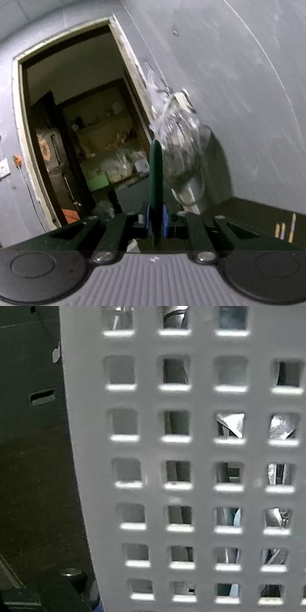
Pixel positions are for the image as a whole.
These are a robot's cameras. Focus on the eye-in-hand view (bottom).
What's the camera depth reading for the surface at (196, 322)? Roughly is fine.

7 centimetres

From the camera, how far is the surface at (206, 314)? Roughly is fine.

7 centimetres

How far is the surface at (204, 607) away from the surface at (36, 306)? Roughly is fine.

109 centimetres

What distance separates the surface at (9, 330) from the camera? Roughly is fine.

102 centimetres

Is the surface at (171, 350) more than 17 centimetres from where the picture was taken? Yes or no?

No

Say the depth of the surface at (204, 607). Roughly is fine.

9 centimetres

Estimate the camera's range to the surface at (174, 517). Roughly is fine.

9 centimetres

